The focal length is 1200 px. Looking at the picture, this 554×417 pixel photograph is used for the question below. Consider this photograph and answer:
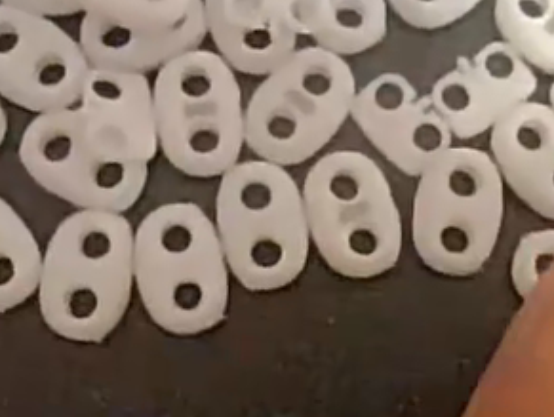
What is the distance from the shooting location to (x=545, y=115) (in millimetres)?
212

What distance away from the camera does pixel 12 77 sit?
0.703ft

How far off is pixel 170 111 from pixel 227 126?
1.0 cm

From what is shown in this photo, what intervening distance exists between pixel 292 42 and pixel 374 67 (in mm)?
16

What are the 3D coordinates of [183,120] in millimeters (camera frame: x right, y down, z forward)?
(-16, -15, 212)

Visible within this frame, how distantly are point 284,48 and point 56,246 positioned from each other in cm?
5.3

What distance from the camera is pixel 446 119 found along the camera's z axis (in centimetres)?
21.6

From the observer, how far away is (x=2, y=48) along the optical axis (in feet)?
0.71

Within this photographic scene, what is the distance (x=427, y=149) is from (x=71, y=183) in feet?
0.21

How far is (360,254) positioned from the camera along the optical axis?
0.21 m

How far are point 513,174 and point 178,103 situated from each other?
6.1 cm

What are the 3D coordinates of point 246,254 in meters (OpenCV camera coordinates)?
(-0.005, 0.008, 0.209)

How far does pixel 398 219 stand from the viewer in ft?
0.69

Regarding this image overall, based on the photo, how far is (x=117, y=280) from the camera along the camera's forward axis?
20.8cm

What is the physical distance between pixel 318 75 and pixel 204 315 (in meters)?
0.05

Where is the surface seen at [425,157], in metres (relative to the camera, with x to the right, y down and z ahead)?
(0.027, -0.009, 0.213)

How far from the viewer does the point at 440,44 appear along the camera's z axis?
219 mm

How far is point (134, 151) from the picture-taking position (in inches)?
8.29
